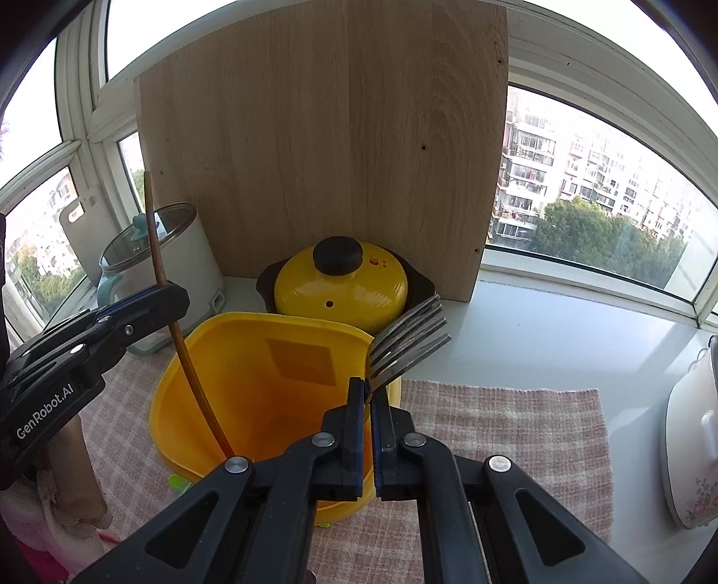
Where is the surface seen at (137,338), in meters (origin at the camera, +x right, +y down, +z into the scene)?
(-0.106, 0.012, 0.098)

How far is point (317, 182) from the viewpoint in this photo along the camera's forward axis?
0.316 m

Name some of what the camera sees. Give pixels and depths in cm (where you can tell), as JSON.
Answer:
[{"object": "checked cloth", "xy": [494, 448], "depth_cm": 23.4}, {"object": "yellow-lidded black pot", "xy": [340, 287], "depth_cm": 26.3}, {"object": "holder", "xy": [252, 360], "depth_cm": 20.8}, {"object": "leaning wooden board", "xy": [323, 157], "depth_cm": 29.3}, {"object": "metal fork", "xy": [413, 341], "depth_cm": 10.0}, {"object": "white floral cooker", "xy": [691, 448]}]

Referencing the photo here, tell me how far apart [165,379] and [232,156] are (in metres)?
0.309

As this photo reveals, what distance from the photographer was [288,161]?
0.993ft

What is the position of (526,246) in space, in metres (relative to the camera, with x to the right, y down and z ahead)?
(0.296, -0.119, 0.424)

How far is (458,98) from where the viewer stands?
21.6 cm

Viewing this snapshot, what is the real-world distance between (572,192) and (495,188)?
0.687 feet

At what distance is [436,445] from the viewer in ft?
0.255

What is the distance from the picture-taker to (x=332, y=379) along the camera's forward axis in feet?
0.700

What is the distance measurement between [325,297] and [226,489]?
214mm

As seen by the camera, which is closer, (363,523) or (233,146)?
(363,523)

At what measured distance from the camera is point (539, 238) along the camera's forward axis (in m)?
0.407

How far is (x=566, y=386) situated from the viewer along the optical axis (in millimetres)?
277

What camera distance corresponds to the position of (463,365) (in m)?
0.314

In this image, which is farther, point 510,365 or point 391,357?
point 510,365

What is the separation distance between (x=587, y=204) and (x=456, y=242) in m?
0.287

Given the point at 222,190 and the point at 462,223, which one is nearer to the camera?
the point at 462,223
